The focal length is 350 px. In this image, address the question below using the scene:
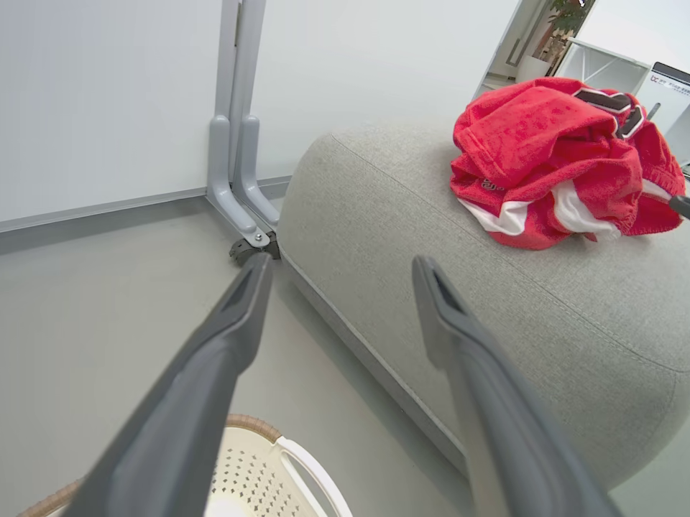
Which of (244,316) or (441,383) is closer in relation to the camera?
(244,316)

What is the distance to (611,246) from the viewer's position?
1.285ft

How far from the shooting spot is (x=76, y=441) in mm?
400

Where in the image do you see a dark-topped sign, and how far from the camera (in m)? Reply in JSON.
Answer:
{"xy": [674, 80], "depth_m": 2.329}

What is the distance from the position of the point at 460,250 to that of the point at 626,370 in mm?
179

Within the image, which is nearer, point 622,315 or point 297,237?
point 622,315

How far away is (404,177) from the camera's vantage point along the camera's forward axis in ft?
1.440

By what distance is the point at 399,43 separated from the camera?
860mm

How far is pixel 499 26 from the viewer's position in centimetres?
110.0

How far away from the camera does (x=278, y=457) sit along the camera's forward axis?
1.093ft

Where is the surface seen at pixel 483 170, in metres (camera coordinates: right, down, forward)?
(0.145, -0.093, 0.371)

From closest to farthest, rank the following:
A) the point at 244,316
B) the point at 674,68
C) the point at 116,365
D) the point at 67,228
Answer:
the point at 244,316 < the point at 116,365 < the point at 67,228 < the point at 674,68

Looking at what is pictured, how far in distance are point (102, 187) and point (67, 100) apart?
0.155 m

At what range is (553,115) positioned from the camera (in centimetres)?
33.9

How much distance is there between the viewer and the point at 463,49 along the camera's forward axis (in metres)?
1.053

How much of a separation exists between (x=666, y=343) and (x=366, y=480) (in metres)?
0.374

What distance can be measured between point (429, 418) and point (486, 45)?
3.849 feet

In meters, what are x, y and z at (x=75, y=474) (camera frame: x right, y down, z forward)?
(-0.304, 0.244, 0.377)
